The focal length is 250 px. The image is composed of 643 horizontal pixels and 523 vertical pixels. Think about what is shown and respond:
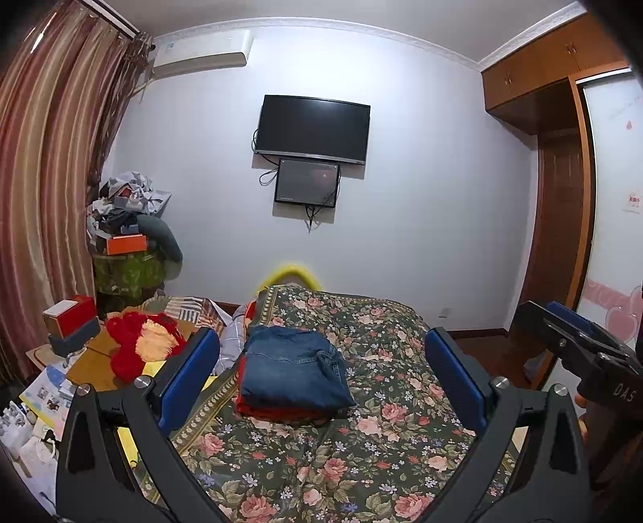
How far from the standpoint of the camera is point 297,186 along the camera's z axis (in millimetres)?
1531

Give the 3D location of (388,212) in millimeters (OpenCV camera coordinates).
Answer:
(460, -329, 1678)

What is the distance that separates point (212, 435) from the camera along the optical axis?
1.127 ft

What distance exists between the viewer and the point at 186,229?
161.2 centimetres

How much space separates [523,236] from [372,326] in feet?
6.649

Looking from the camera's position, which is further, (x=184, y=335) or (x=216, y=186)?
(x=216, y=186)

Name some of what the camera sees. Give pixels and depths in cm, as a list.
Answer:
- dark television (314, 129): 146.3 cm
- blue jeans (291, 372): 50.7 cm
- folded red garment (277, 410): 45.6 cm
- red plush toy (141, 346): 50.1 cm
- bed (386, 439): 39.4 cm

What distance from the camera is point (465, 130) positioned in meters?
1.566

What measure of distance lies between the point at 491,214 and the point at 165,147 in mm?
2697

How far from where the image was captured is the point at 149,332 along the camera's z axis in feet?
1.814

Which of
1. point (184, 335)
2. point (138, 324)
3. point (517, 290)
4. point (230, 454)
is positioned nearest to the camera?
point (230, 454)

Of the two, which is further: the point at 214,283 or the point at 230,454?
the point at 214,283

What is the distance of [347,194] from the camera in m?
1.636

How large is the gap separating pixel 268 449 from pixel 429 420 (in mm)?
360

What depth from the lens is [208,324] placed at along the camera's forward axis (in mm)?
1035

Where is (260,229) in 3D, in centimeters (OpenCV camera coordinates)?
(-42.7, -20.8, 165.4)

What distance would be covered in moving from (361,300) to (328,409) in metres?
0.671

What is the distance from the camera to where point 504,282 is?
188.1 cm
